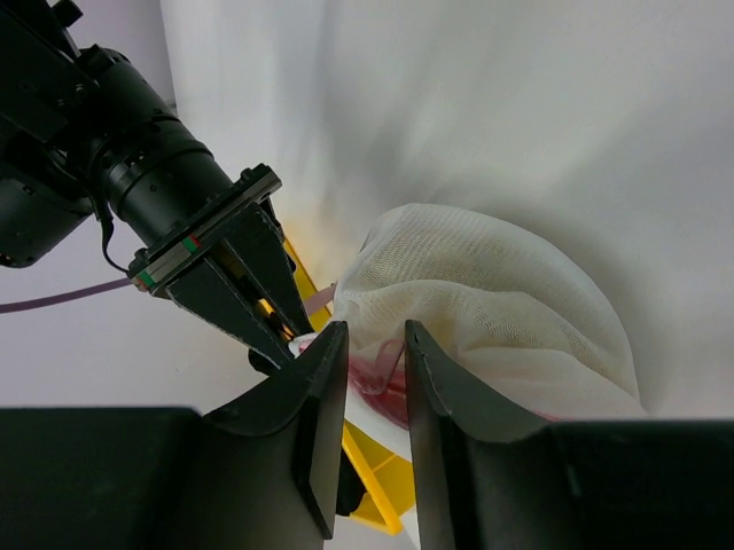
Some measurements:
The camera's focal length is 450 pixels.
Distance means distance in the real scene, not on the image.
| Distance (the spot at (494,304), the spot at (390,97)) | 14.9 centimetres |
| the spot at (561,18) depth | 15.9 centimetres |
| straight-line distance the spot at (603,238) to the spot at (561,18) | 8.4 centimetres |
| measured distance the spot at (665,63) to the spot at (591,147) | 3.7 centimetres |
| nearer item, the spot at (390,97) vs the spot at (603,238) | the spot at (603,238) |
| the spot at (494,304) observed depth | 17.0 centimetres |
